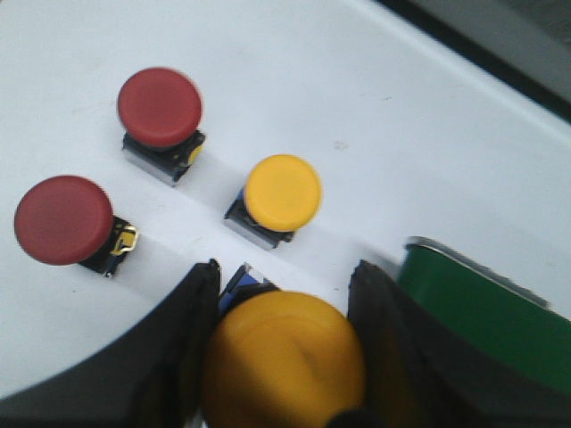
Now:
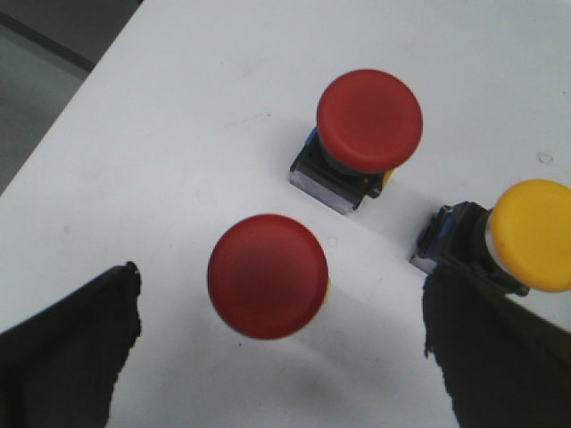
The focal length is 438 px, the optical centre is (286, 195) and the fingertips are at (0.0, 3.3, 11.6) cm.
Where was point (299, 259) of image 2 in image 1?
[85, 207]
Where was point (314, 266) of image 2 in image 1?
[98, 212]
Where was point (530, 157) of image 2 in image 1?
[329, 144]
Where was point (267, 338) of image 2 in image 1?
[58, 263]
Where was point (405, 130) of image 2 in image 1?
[184, 114]
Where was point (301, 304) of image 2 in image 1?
[83, 238]
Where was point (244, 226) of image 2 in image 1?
[45, 183]
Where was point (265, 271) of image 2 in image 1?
[57, 215]
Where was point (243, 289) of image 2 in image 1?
[38, 228]
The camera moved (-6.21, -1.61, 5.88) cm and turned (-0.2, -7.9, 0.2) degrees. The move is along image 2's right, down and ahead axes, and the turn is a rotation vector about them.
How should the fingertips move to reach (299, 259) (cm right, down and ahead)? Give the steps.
In image 1: (85, 207)
Lens distortion: small
Without the rotation = (85, 207) rotated by (0.2, 7.9, -0.2) degrees = (154, 205)
Parallax in x = 154 - 299 = -145 px
Pixels from centre = 154 - 286 = -132 px
Depth = (focal length × move right - pixels from centre × move ahead) / parallax = (438 × (-6.21) - (-132) × 5.88) / (-145) = (-2719.98 - (-776.16)) / (-145) = -1943.82 / (-145) = 13.4 cm
Right of the camera = (x - centre x) × depth / focal length = (299 - 286) × 13.4 / 438 = 0.4 cm
Down from the camera = (y - centre y) × depth / focal length = (259 - 195) × 13.4 / 438 = 2.0 cm
Offset = (right, down, depth) - fingertips = (0.4, 2.0, 13.4) - (0.0, 3.3, 11.6) = (0.4, -1.3, 1.8) cm
Between the fingers? no
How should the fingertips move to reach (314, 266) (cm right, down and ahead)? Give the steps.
In image 1: (98, 212)
Lens distortion: small
Without the rotation = (98, 212) rotated by (0.2, 7.9, -0.2) degrees = (166, 210)
Parallax in x = 166 - 314 = -148 px
Pixels from centre = 166 - 286 = -120 px
Depth = (focal length × move right - pixels from centre × move ahead) / parallax = (438 × (-6.21) - (-120) × 5.88) / (-148) = (-2719.98 - (-705.6)) / (-148) = -2014.38 / (-148) = 13.6 cm
Right of the camera = (x - centre x) × depth / focal length = (314 - 286) × 13.6 / 438 = 0.9 cm
Down from the camera = (y - centre y) × depth / focal length = (266 - 195) × 13.6 / 438 = 2.2 cm
Offset = (right, down, depth) - fingertips = (0.9, 2.2, 13.6) - (0.0, 3.3, 11.6) = (0.9, -1.1, 2.0) cm
Between the fingers? no
